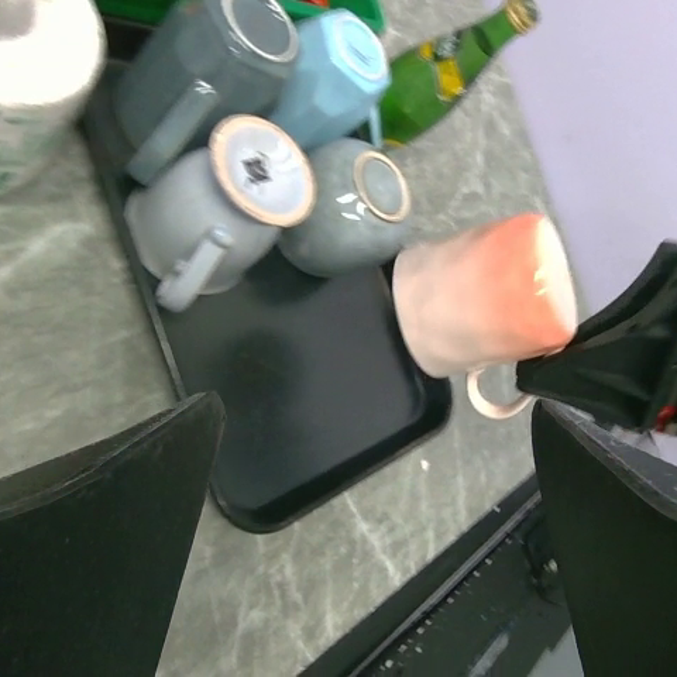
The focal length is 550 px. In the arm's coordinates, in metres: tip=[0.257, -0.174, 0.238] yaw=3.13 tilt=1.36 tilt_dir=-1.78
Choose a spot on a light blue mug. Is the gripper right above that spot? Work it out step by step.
Light blue mug: at (336, 85)
Where the gripper would land: (99, 486)
Offset right in the image ≈ 0.060 m
Offset up in the image ≈ 0.259 m
Image right, in the arm's axes = (cos(yaw), sin(yaw)) = (cos(3.13), sin(3.13)) = (-1.000, 0.012)
Image up, in the arm's axes = (-sin(yaw), cos(yaw)) = (-0.012, -1.000)
Move = offset right × image right + offset up × image up = 0.060 × (-1.000, 0.012) + 0.259 × (-0.012, -1.000) = (-0.063, -0.258) m
New position = tip + move = (0.257, -0.174) + (-0.063, -0.258) = (0.194, -0.432) m
Length of the move = √((-0.063)² + (-0.258)²) = 0.266 m
Lined up (within 0.02 m)? 0.266 ≥ 0.02, so no
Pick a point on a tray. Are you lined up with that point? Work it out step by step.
Tray: at (320, 387)
Where the gripper would land: (99, 486)
Offset right in the image ≈ 0.141 m
Offset up in the image ≈ 0.092 m
Image right, in the arm's axes = (cos(yaw), sin(yaw)) = (cos(3.13), sin(3.13)) = (-1.000, 0.012)
Image up, in the arm's axes = (-sin(yaw), cos(yaw)) = (-0.012, -1.000)
Move = offset right × image right + offset up × image up = 0.141 × (-1.000, 0.012) + 0.092 × (-0.012, -1.000) = (-0.142, -0.090) m
New position = tip + move = (0.257, -0.174) + (-0.142, -0.090) = (0.115, -0.264) m
Length of the move = √((-0.142)² + (-0.090)²) = 0.168 m
Lined up (within 0.02 m)? 0.168 ≥ 0.02, so no
